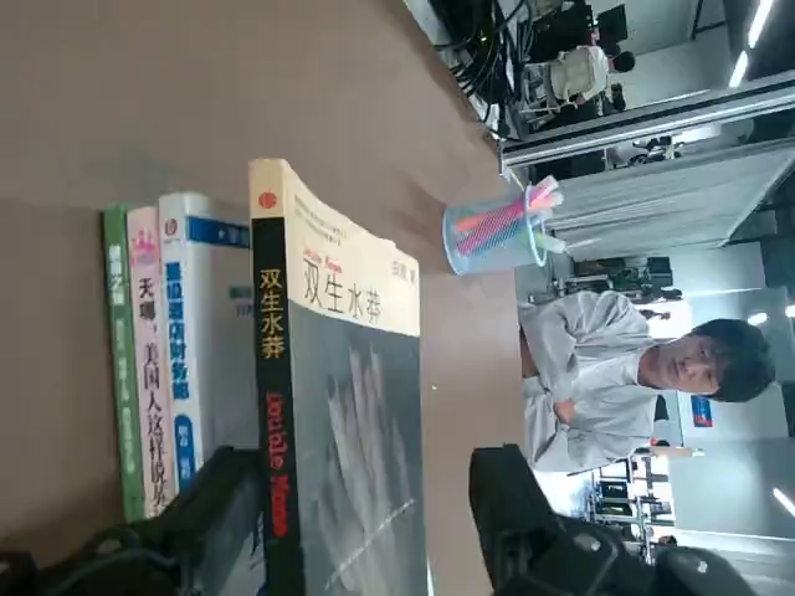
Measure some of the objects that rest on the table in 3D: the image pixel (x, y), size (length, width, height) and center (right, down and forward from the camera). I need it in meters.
- pink book: [157, 442]; [0.113, 0.004, 0.028]; [-0.099, 0.024, 0.181] m

